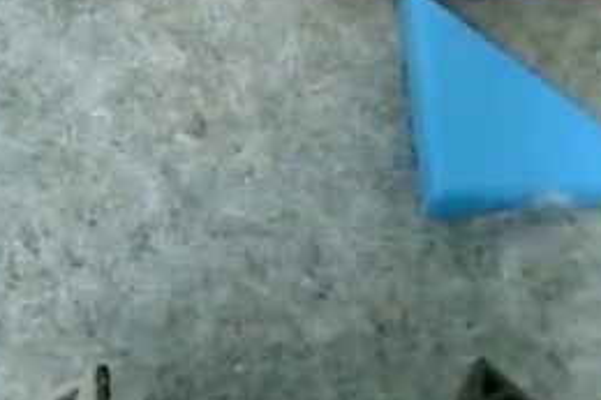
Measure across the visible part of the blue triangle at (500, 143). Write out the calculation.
Real span ≈ 2.3 cm
Endpoints: (448, 215), (545, 82)
Span in pixels = √((545 − 448)² + (215 − 82)²) = 165 px
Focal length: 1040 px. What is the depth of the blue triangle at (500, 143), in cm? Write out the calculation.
Depth = focal length × real span / span in pixels = 1040 × 2.3 / 165 = 14.5 cm
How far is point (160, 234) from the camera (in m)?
0.154
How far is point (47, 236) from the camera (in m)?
0.154
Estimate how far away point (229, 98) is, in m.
0.159
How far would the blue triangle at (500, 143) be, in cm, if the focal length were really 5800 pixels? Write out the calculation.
Depth = focal length × real span / span in pixels = 5800 × 2.3 / 165 = 80.8 cm
